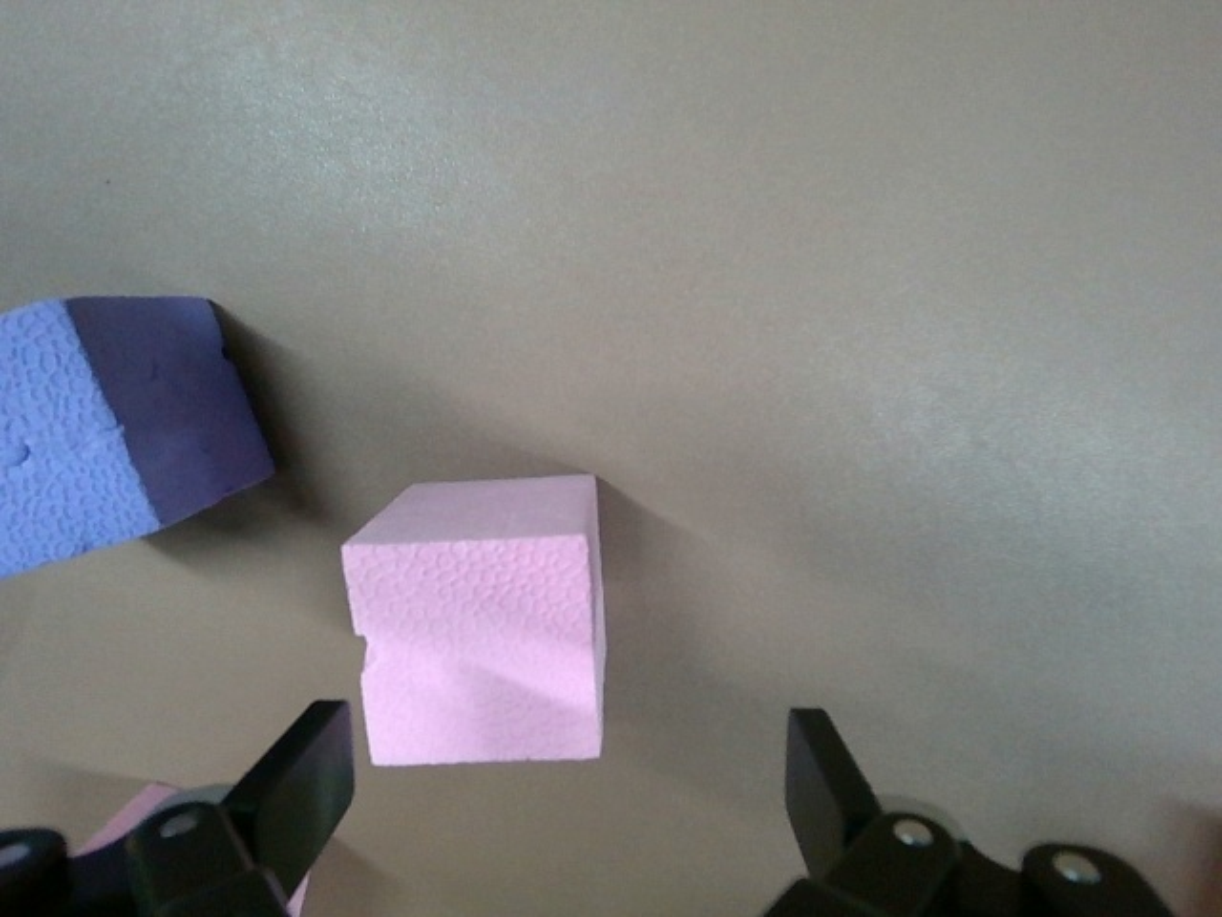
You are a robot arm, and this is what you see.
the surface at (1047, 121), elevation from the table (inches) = 0
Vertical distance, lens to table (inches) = 9
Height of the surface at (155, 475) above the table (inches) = 2
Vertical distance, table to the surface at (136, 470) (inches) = 2
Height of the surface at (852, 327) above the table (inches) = 0
